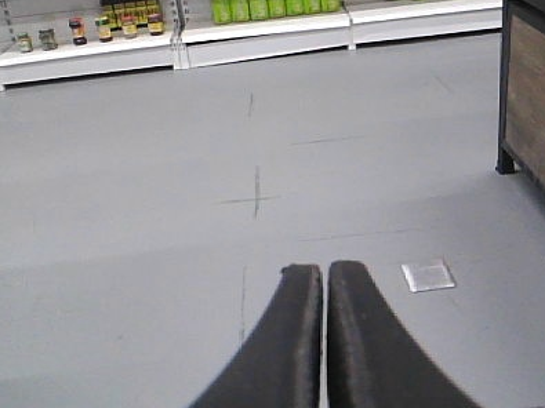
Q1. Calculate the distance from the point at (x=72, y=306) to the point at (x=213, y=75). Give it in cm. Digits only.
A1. 190.2

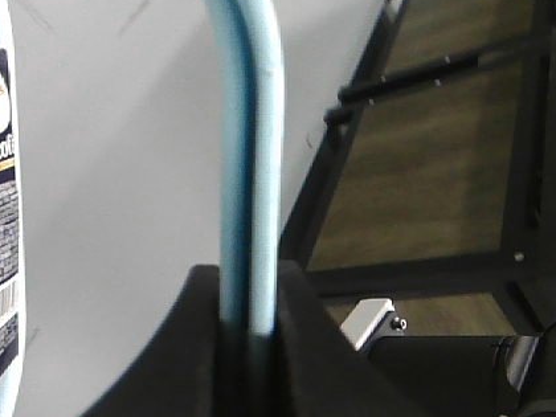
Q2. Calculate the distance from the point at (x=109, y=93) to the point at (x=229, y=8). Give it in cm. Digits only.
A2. 127.8

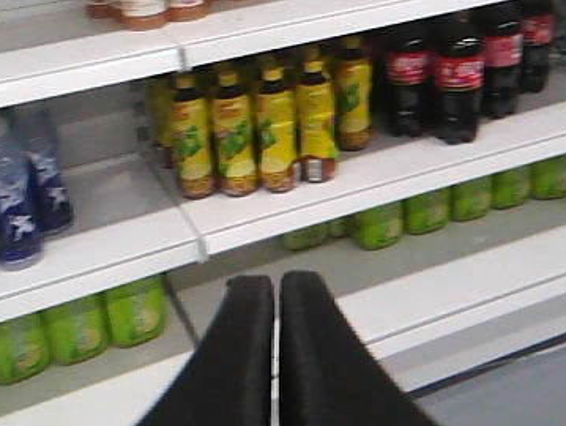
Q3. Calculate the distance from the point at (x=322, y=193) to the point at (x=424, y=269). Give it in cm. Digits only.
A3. 34.0

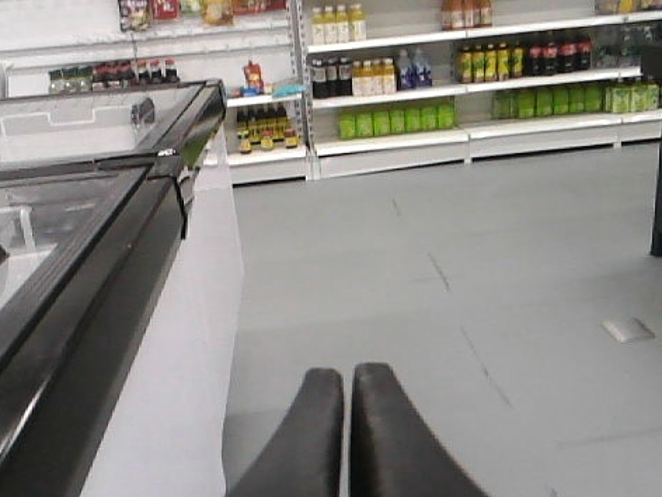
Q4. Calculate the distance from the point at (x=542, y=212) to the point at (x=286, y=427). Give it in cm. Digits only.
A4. 318.2

